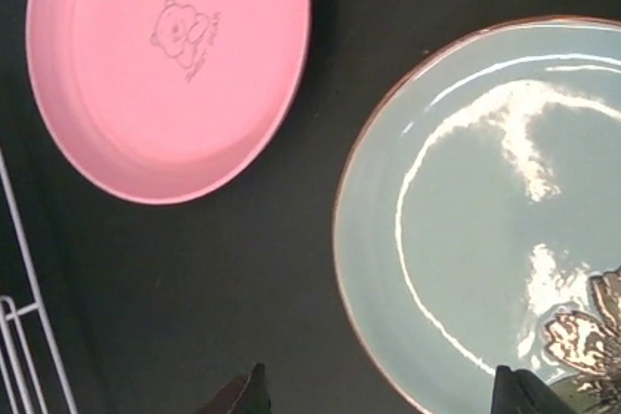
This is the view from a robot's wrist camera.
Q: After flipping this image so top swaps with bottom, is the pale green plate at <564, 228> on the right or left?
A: Right.
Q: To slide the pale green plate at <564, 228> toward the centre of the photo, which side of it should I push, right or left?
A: Right.
